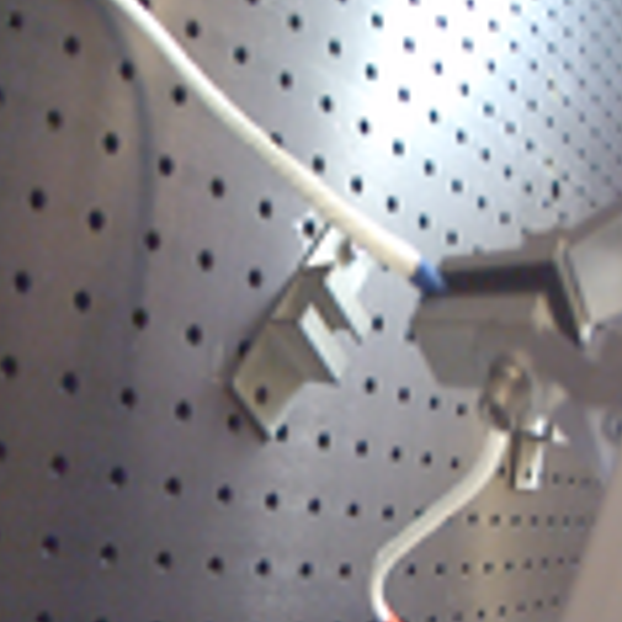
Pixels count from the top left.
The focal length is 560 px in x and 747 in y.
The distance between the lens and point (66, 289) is 201 mm.
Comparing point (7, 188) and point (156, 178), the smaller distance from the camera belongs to point (7, 188).
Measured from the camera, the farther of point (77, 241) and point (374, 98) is point (374, 98).
